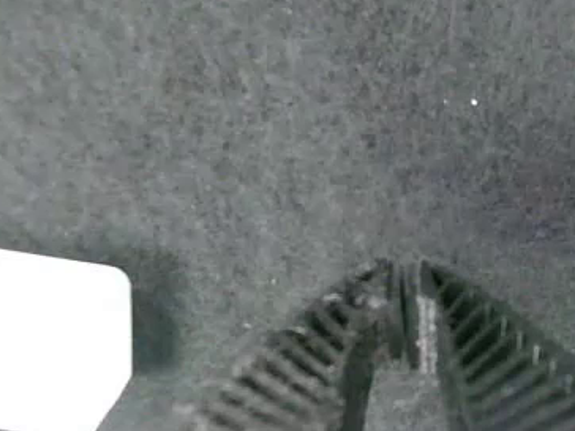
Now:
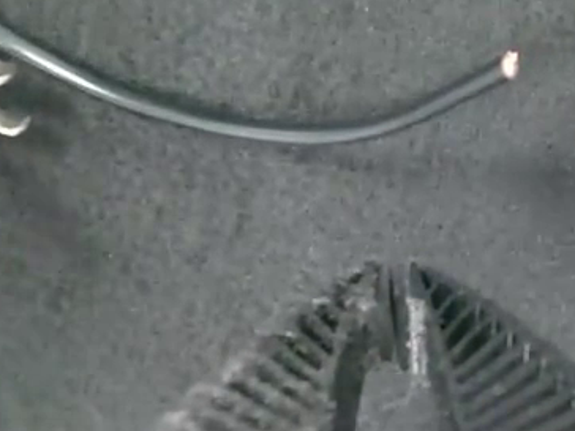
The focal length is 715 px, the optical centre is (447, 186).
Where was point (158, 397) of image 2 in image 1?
[98, 155]
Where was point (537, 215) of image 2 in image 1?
out of view
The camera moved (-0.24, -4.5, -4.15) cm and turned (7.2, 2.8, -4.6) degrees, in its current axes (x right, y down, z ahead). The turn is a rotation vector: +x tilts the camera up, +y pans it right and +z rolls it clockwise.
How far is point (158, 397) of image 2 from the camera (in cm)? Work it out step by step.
In image 1: (98, 155)
Lens distortion: small
Corrected for the turn = (98, 155) rotated by (-7.2, -2.8, 4.6) degrees = (54, 215)
Disparity in y = 215 − 397 = -182 px
Pixels from centre = 215 − 186 = 29 px
Depth = (focal length × move down − pixels from centre × move ahead) / disparity = (715 × (-4.5) − 29 × (-4.15)) / (-182) = (-3217.5 − (-120.35)) / (-182) = -3097.15 / (-182) = 17.0 cm
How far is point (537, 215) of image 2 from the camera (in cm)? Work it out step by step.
In image 1: out of view, so can't triangulate
Estimated depth ≈ 16.4 cm
